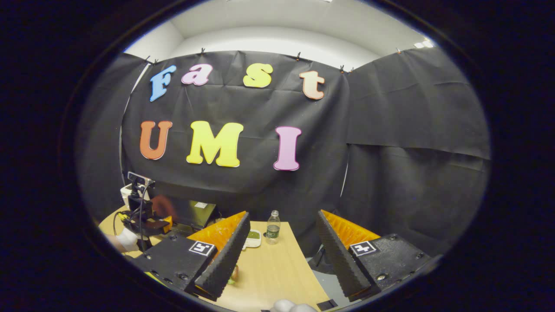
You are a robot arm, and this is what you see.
The depth of the point at column 298, row 105 is 32.0 inches.
Along the camera's viewing axis, the small dish at column 251, row 241 is 21.7 inches out.
The distance from the camera to the point at column 360, row 113 is 28.8 inches.
The depth at the point at column 335, row 202 is 35.1 inches.
In this image, the depth of the point at column 285, row 183 is roughly 33.2 inches.
As far as I can tell, the point at column 197, row 209 is 19.0 inches from the camera.
Measured in 3D, the distance from the small dish at column 251, row 241 to the point at column 335, row 202 is 25.1 inches.
